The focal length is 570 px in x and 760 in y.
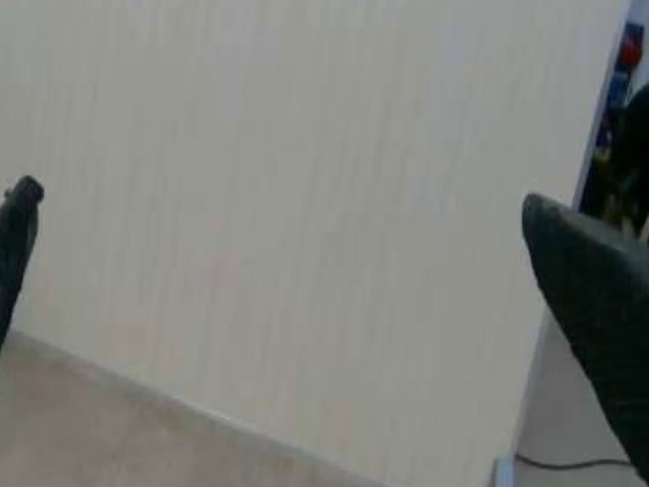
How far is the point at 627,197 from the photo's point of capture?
478.1 centimetres

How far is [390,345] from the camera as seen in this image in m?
1.03

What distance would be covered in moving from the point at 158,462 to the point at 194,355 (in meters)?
0.18

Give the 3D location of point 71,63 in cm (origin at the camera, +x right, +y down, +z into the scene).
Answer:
(-46.5, -24.8, 98.7)

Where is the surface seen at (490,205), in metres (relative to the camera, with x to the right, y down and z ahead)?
(0.269, -0.048, 0.992)

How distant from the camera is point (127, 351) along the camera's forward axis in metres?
1.06

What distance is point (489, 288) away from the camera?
1.01m

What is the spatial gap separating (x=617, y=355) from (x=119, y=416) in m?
0.98

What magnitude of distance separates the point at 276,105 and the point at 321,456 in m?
0.49

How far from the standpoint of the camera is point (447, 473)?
3.476ft

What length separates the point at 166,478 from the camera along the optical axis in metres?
0.88

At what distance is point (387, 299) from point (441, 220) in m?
0.14

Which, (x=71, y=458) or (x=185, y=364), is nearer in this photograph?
(x=71, y=458)

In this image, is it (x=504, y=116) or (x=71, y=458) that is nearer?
(x=71, y=458)

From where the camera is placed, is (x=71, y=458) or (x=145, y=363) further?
(x=145, y=363)

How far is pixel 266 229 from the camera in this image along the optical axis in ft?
3.33

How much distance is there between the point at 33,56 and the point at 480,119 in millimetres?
800

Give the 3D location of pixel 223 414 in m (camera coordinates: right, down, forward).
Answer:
(-0.192, 0.243, 1.066)

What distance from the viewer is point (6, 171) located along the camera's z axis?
1.02 metres

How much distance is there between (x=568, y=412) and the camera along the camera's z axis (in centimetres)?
166.0

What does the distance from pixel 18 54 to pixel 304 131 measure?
549 millimetres
